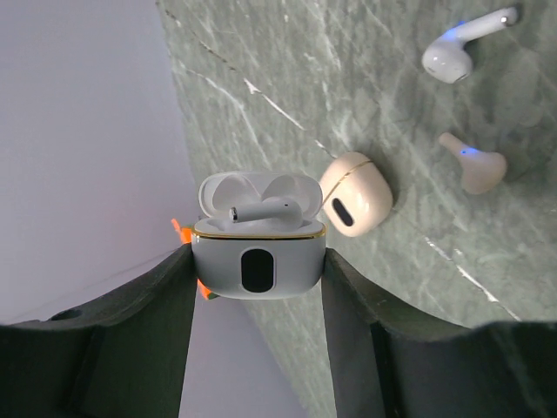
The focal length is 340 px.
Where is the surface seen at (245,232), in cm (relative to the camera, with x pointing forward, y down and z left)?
(13.0, 0.8, 1.2)

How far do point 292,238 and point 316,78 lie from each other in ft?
0.431

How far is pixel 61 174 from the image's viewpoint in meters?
0.603

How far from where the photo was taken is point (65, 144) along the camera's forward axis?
576 millimetres

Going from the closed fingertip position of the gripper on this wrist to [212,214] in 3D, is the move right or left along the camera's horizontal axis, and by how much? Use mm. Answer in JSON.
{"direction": "left", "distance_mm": 22}

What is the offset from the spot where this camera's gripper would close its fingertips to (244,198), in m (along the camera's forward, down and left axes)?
(-0.005, -0.023, 0.008)

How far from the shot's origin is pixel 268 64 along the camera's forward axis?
0.263m

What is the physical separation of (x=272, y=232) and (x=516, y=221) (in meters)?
0.097

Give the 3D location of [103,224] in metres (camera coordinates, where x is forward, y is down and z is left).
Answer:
(0.710, 0.027, 0.365)

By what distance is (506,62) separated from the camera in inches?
4.62

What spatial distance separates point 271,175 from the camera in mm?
147

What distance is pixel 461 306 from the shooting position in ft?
0.579

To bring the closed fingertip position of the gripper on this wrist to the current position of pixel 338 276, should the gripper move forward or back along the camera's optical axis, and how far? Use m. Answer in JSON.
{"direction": "back", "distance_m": 0.042}

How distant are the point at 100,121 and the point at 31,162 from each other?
0.130 m

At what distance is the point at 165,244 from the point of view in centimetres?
83.9

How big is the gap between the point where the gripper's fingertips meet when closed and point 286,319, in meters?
0.347

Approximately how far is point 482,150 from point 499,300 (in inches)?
2.79

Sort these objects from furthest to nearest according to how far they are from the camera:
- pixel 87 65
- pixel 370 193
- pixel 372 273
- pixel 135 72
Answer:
1. pixel 135 72
2. pixel 87 65
3. pixel 372 273
4. pixel 370 193

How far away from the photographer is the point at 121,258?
0.793 meters

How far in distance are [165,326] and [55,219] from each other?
67.7 centimetres

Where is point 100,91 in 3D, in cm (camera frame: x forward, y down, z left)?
(55.5, -19.6, 29.1)

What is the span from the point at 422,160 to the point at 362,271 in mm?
111

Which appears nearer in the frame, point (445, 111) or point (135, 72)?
point (445, 111)

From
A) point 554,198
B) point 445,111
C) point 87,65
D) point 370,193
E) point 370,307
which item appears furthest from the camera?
point 87,65

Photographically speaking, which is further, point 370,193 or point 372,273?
point 372,273

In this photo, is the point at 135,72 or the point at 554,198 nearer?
the point at 554,198

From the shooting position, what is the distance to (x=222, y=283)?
0.134 m
